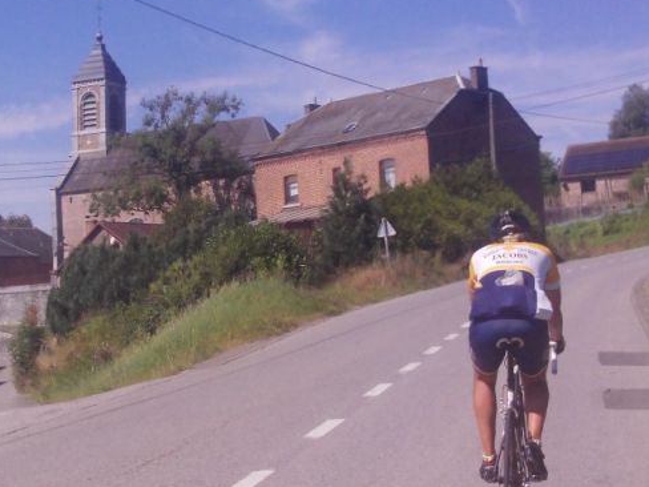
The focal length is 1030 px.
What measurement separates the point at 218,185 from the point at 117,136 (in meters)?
6.90

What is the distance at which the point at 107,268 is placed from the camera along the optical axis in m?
39.2

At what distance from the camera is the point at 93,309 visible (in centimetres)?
3817

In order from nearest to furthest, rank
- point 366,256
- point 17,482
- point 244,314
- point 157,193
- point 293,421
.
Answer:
1. point 17,482
2. point 293,421
3. point 244,314
4. point 366,256
5. point 157,193

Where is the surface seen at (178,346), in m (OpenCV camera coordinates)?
(-2.63, 1.86, 18.54)

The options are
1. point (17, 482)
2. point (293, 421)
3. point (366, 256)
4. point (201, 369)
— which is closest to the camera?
point (17, 482)

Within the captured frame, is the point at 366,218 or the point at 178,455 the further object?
the point at 366,218

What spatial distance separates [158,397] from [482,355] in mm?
8124

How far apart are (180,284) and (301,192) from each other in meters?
28.2

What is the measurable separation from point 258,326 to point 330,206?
15806 millimetres

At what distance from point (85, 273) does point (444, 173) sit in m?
15.1

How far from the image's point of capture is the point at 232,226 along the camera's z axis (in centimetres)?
3237

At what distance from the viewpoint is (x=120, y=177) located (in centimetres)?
6212

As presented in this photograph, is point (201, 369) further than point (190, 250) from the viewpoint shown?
No

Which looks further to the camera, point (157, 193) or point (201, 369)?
point (157, 193)

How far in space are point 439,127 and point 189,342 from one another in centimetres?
3332

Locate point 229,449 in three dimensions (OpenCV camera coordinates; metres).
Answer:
(-0.81, 1.75, 8.82)

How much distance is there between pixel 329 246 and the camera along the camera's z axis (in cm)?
3469

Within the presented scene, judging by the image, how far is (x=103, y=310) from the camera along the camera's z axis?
35906mm

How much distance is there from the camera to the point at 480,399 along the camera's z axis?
605 centimetres

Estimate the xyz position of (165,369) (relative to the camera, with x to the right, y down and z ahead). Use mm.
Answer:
(-2618, 2071, 16932)

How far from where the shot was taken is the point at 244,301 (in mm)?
22002

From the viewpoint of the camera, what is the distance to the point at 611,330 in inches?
667
